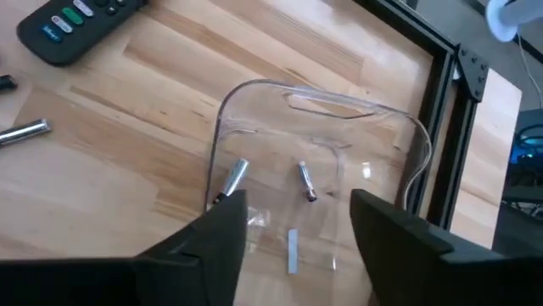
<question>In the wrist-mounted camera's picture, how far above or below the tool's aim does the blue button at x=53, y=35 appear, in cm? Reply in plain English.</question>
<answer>6.7 cm up in the wrist view.</answer>
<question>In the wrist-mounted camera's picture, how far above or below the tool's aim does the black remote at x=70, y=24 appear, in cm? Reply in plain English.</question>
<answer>7.5 cm up in the wrist view.</answer>
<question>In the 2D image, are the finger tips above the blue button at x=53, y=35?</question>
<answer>No.</answer>
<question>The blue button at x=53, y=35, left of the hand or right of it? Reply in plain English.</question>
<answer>Left, no doubt.</answer>
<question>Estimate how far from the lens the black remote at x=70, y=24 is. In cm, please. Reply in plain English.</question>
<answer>Close to 21.2 cm.</answer>
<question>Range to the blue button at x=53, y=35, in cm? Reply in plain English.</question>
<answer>It's about 20.7 cm away.</answer>
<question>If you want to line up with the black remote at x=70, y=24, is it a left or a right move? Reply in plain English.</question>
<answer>My answer: left.</answer>
